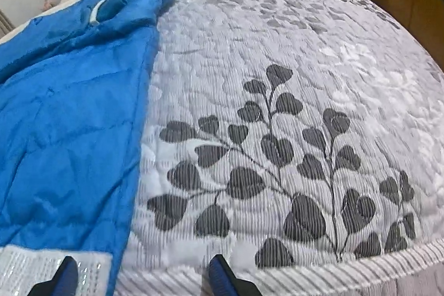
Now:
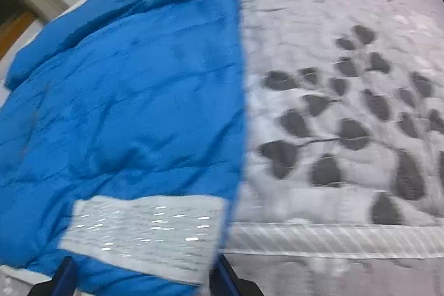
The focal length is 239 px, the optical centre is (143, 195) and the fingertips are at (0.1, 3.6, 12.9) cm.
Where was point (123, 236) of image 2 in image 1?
[30, 283]
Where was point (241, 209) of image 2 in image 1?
[130, 259]
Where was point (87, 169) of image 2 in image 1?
[1, 218]
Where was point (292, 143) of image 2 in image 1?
[180, 196]
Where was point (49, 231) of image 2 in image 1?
out of view
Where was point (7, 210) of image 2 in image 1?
out of view
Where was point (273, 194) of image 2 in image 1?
[158, 244]
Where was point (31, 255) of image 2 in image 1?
out of view
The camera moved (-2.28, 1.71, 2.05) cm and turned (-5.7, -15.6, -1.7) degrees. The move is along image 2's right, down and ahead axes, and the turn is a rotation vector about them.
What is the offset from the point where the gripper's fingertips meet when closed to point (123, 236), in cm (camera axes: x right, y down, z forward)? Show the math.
Match in image 1: (30, 283)
Lens distortion: too large to triangulate
Estimated depth: about 13.6 cm
Right of the camera = (x - centre x) * depth / focal length = (123 - 143) * 13.6 / 239 = -1.1 cm
Down from the camera = (y - centre y) * depth / focal length = (236 - 195) * 13.6 / 239 = 2.3 cm
Offset = (right, down, depth) - fingertips = (-1.1, 2.3, 13.6) - (0.1, 3.6, 12.9) = (-1.2, -1.3, 0.7) cm
Would the fingertips close on that exact spot? maybe
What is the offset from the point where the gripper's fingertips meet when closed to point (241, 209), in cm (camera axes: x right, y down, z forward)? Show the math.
Match in image 1: (130, 259)
Lens distortion: too large to triangulate
Estimated depth: about 11.9 cm
Right of the camera: about 5.2 cm
Down from the camera: about 0.7 cm
Offset = (right, down, depth) - fingertips = (5.2, 0.7, 11.9) - (0.1, 3.6, 12.9) = (5.1, -2.9, -1.0) cm
Would the fingertips close on that exact spot? no
